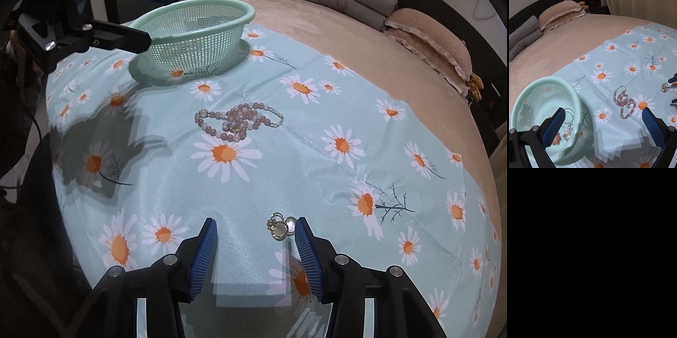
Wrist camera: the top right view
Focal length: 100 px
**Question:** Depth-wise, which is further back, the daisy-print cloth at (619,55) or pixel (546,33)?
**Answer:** pixel (546,33)

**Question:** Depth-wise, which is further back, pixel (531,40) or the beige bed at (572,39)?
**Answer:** pixel (531,40)

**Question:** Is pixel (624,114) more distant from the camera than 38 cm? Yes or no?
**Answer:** no

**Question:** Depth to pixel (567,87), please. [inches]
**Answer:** 7.9 in

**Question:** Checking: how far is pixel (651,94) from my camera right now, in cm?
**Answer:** 21.6 cm

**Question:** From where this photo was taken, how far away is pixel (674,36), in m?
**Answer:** 0.359 m

